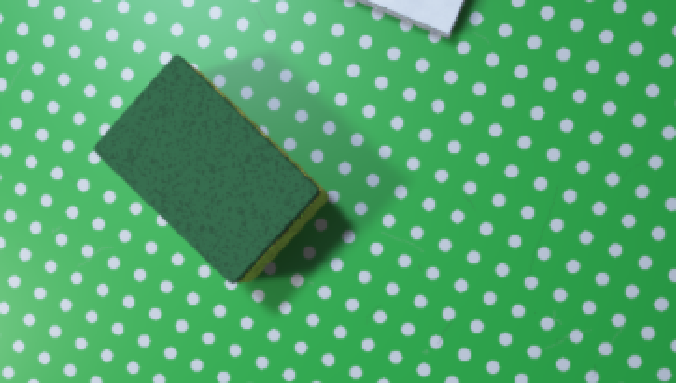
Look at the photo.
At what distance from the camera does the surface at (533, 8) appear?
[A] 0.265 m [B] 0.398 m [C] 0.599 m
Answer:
[B] 0.398 m
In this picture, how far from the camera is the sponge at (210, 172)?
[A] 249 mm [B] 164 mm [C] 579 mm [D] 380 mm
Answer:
[D] 380 mm
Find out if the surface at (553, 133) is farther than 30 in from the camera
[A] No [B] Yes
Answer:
[A] No
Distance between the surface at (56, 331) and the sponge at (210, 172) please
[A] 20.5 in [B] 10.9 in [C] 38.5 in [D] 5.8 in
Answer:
[D] 5.8 in
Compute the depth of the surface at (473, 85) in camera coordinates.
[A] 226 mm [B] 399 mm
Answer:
[B] 399 mm
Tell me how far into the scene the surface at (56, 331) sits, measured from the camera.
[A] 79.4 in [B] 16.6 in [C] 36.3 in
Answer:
[B] 16.6 in
